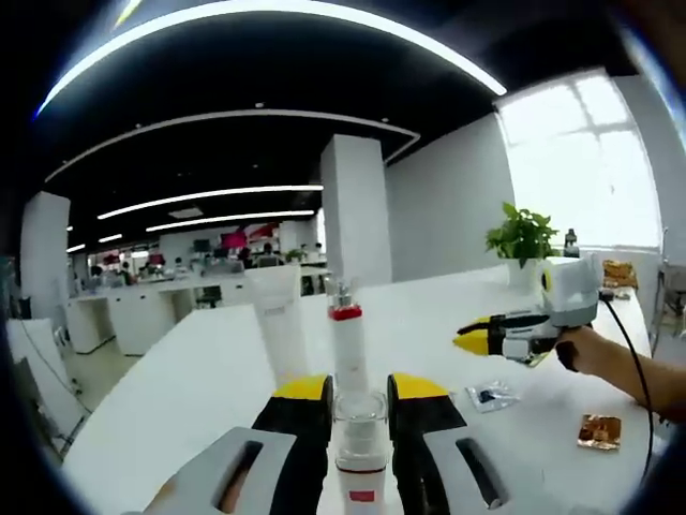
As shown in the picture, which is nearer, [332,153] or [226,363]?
[226,363]

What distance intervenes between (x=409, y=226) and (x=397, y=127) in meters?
1.689

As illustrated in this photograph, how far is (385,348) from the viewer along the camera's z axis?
0.439 meters

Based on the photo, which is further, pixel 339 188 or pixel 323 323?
pixel 339 188

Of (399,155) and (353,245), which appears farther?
(399,155)

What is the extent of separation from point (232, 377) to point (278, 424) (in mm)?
352

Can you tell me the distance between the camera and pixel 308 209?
5.297 metres

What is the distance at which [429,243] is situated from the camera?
3.394 m

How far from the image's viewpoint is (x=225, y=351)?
439 millimetres

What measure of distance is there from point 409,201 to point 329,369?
3.720 m

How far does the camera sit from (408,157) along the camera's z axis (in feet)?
11.508

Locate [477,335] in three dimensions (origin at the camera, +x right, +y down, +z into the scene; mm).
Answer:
(147, 76, 236)

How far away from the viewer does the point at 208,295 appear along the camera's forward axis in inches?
104.95

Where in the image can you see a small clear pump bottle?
(359, 451)

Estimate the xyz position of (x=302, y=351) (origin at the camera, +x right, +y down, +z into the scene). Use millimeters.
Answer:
(-60, 93, 249)

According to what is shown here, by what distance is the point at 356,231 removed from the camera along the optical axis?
2.921 meters

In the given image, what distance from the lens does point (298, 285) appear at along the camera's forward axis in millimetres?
248

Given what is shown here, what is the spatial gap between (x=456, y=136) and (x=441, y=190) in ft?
2.789
